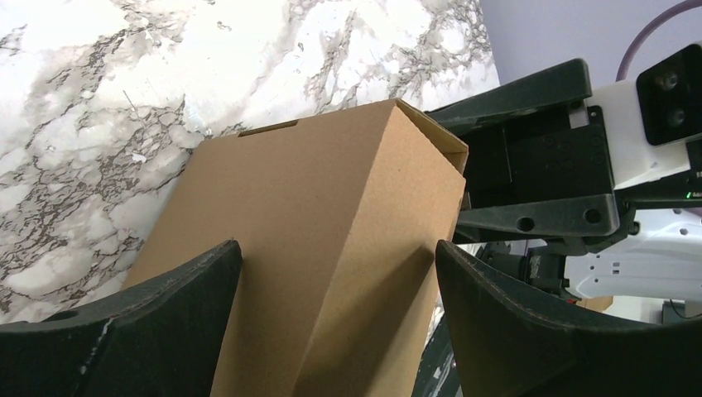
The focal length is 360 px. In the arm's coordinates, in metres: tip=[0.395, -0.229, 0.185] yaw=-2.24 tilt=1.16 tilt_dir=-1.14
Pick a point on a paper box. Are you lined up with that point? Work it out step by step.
Paper box: pixel (329, 188)
Going straight down, the gripper lands at: (337, 247)
Gap right in the picture ≈ -0.013 m
Gap up in the picture ≈ 0.023 m
Picture right, in the arm's axes = (cos(yaw), sin(yaw)) = (cos(-2.24), sin(-2.24)) = (-0.620, -0.784)
Picture up, in the arm's axes = (-sin(yaw), cos(yaw)) = (0.784, -0.620)
Move = gap right * picture right + gap up * picture up = -0.013 * (-0.620, -0.784) + 0.023 * (0.784, -0.620) = (0.026, -0.004) m
Goal = tip + move = (0.395, -0.229) + (0.026, -0.004) = (0.421, -0.233) m
Distance to move = sqrt(0.026^2 + (-0.004)^2) = 0.026 m
Lined up (within 0.02 m)? 0.026 >= 0.02, so no
